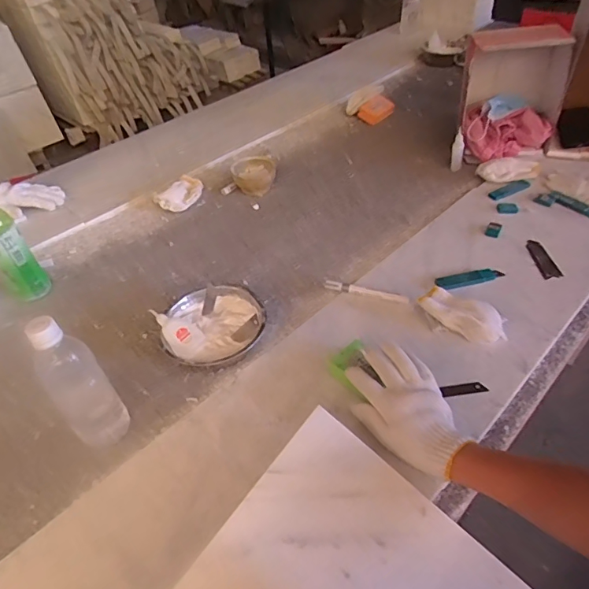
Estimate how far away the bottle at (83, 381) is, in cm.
56.1
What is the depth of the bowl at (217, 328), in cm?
72.4
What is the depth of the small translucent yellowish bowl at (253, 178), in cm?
106.0
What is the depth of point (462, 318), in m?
0.689
